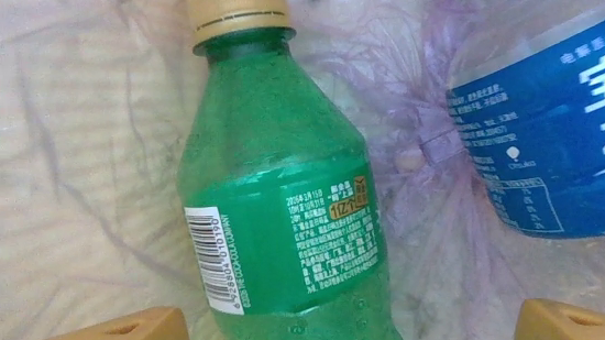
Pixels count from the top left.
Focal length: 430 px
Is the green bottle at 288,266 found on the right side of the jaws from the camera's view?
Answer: no
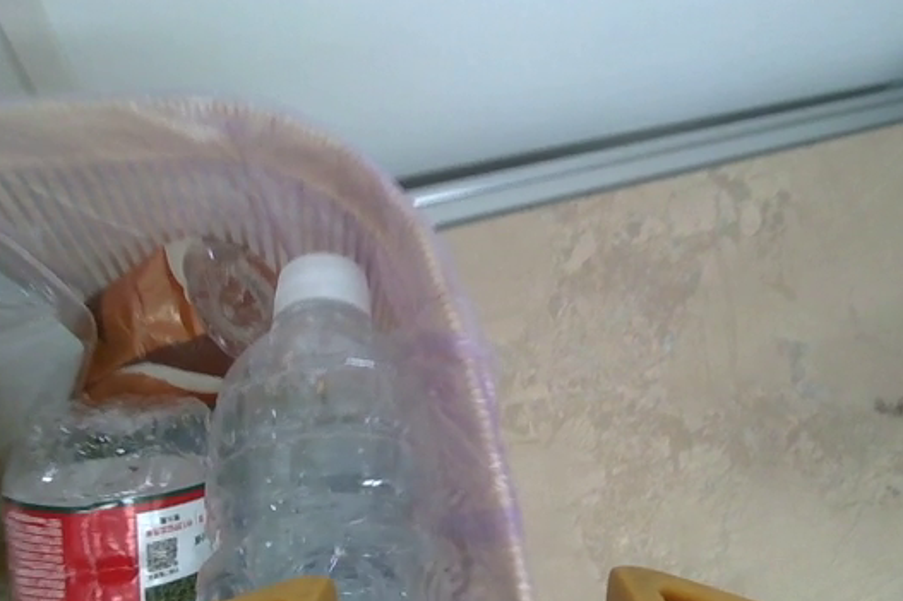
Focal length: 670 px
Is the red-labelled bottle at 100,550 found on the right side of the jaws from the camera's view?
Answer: no
